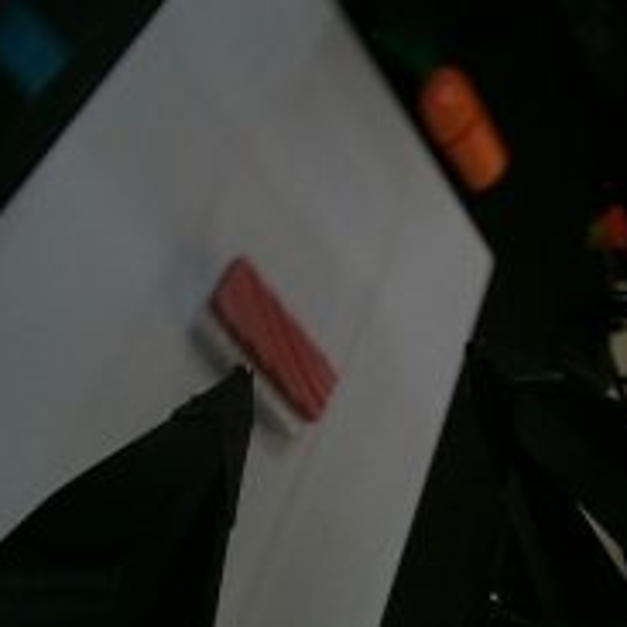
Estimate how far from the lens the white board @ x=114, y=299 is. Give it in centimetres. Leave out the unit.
26.1
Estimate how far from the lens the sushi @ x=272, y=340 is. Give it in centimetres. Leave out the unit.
27.4
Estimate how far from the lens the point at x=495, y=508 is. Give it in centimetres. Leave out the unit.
40.8
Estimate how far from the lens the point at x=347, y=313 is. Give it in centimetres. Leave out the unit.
34.1
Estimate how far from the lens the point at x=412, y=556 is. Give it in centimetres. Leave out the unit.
35.5
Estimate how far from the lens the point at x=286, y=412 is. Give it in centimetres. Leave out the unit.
28.5
